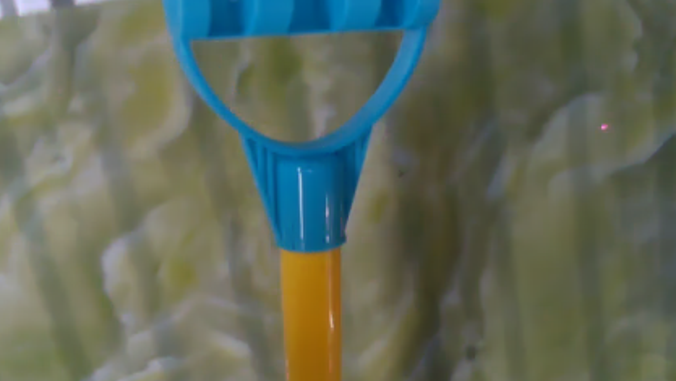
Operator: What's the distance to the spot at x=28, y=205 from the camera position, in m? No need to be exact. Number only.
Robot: 0.30
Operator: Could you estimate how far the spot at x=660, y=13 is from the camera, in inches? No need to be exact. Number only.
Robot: 12
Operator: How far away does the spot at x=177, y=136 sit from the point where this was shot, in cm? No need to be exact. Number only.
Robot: 30
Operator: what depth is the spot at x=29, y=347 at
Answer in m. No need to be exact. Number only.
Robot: 0.32
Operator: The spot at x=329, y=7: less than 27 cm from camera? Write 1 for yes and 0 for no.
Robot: 1
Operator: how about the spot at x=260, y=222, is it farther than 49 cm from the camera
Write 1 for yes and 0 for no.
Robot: 0
